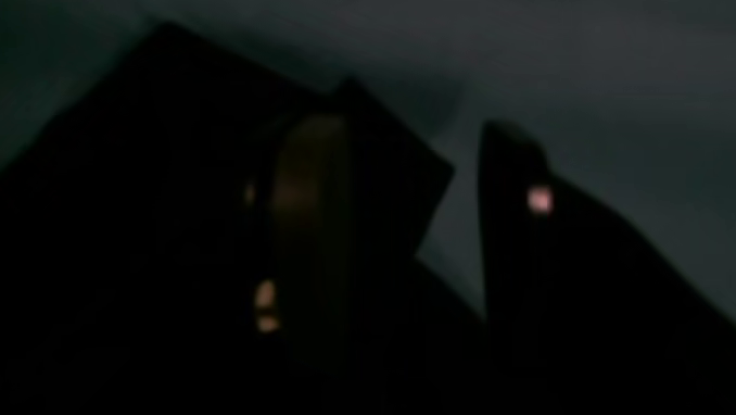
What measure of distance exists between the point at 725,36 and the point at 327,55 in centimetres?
12.2

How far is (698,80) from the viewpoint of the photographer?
17.4 cm

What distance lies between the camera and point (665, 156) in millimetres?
176

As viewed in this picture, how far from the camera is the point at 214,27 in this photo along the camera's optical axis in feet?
0.620

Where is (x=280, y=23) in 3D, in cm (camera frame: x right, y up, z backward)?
(-2.7, 5.7, -18.7)

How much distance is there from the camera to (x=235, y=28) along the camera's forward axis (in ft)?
0.617

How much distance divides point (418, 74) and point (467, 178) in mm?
36

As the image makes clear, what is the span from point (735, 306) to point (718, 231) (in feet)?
0.077

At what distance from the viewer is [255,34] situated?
18.7 centimetres

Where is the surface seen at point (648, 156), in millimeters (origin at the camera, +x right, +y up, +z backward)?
(86, 16, -176)

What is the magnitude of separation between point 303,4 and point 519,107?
7.4 centimetres

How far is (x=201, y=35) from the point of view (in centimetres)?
18.8

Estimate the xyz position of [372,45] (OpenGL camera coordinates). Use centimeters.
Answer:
(0.2, 5.0, -18.4)

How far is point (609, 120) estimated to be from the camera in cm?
17.7

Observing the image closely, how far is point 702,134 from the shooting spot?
0.572 feet

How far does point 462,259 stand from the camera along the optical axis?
16.2 centimetres

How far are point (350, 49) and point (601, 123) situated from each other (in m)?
0.081

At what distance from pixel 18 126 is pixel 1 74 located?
0.058 ft
